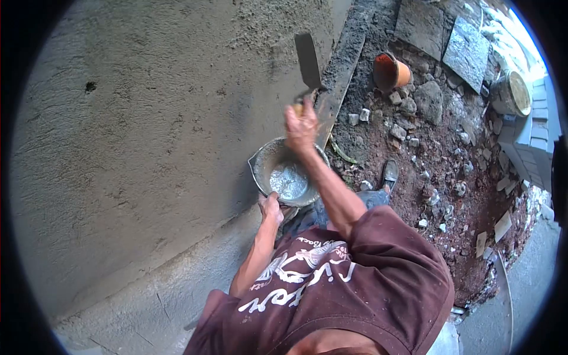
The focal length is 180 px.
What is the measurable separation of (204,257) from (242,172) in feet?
1.489

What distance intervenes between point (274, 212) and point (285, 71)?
48.9cm

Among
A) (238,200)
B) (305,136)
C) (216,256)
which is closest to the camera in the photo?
(305,136)

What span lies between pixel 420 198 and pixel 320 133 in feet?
2.981

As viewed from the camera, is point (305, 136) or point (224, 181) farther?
point (224, 181)

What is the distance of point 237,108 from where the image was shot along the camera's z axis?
18.45 inches

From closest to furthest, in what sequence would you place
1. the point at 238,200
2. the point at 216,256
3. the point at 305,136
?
the point at 305,136
the point at 238,200
the point at 216,256

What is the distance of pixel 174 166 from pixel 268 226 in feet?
0.965

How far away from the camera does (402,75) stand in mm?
767

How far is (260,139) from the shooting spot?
67.1 cm

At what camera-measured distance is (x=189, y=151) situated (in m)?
0.385

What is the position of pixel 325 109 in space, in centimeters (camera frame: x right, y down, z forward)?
(24.5, -46.9, 111.8)

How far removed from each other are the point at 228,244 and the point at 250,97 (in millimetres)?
775

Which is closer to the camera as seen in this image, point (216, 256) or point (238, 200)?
point (238, 200)

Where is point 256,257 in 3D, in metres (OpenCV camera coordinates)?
(-0.083, 0.199, 0.435)

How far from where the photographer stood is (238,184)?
681 mm

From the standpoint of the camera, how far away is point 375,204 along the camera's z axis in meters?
0.745

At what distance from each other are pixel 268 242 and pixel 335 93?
1018mm

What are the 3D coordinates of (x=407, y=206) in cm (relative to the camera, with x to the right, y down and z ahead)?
(90.7, 20.0, 117.3)

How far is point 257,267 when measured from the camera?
0.421 metres

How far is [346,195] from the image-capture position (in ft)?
1.253

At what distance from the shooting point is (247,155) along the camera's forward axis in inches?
25.04
